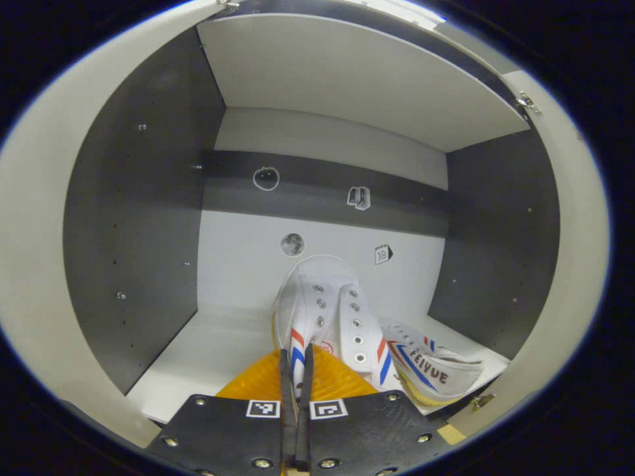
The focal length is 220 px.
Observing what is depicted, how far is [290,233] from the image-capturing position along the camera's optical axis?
1.803 feet

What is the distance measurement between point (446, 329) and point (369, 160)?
66.5 cm

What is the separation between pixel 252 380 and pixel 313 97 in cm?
56.6

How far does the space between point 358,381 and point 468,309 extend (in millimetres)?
662

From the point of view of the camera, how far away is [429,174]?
2.159ft

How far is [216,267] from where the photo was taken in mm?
497

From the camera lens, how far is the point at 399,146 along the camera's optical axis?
0.59 m

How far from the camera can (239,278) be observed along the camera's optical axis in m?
0.53

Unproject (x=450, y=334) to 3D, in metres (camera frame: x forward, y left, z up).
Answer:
(0.516, -0.441, -0.345)

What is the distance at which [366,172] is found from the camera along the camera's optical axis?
22.83 inches

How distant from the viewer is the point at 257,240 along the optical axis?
1.709 ft

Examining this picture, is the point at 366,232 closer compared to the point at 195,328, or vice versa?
the point at 195,328

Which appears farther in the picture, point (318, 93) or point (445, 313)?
point (445, 313)

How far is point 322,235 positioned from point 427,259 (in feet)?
1.28

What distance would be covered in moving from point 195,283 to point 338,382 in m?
0.52

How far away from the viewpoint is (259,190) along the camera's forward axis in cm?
49.2

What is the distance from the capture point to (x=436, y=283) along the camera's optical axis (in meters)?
0.68

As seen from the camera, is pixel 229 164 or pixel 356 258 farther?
pixel 356 258

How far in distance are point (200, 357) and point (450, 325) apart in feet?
2.44

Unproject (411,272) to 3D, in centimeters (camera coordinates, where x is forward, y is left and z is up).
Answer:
(66.0, -31.9, -13.1)

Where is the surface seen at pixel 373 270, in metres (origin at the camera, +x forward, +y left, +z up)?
(0.633, -0.174, -0.111)
